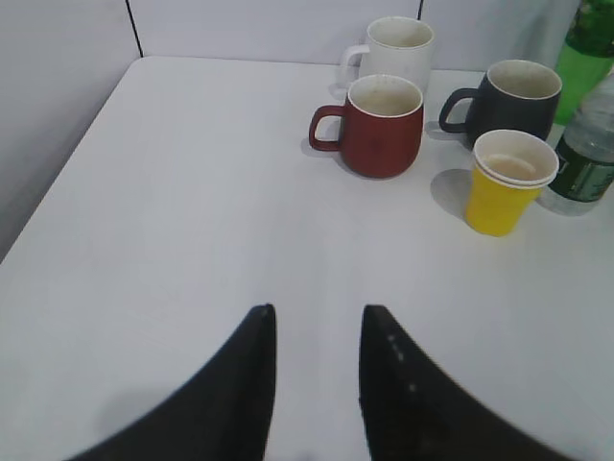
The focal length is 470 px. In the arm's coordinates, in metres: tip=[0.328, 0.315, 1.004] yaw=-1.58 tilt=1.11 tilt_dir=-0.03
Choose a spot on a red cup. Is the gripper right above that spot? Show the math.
Red cup: at (393, 146)
Spot straight below the gripper: below the picture
Offset right in the picture ≈ 0.088 m
Offset up in the picture ≈ 0.313 m
Picture right, in the arm's axes = (cos(yaw), sin(yaw)) = (cos(-1.58), sin(-1.58)) = (-0.009, -1.000)
Picture up, in the arm's axes = (-sin(yaw), cos(yaw)) = (1.000, -0.009)
Move = offset right × picture right + offset up × picture up = 0.088 × (-0.009, -1.000) + 0.313 × (1.000, -0.009) = (0.312, -0.091) m
Goal = tip + move = (0.328, 0.315) + (0.312, -0.091) = (0.640, 0.224) m
Length of the move = √(0.312² + (-0.091)²) = 0.325 m
Lined up (within 0.02 m)? 0.325 ≥ 0.02, so no
